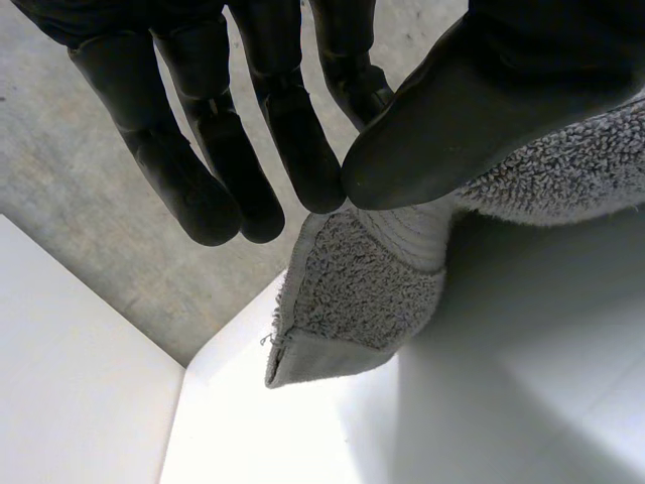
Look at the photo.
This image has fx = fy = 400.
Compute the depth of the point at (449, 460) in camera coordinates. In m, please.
0.196 metres.
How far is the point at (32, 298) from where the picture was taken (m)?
0.495 metres.
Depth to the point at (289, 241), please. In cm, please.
69.1 centimetres.
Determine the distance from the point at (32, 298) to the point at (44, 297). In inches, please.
0.8 inches.
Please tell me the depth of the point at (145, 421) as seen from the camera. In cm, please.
48.4 centimetres.
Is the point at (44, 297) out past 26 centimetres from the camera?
Yes.
